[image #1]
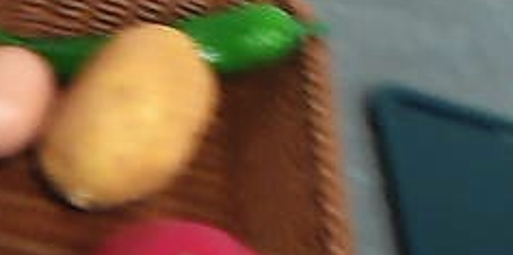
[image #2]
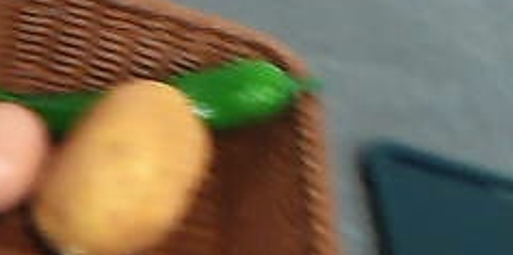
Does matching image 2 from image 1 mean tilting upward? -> yes
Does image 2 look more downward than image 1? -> no
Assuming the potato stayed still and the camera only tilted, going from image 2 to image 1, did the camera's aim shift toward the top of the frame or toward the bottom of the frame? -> toward the bottom of the frame
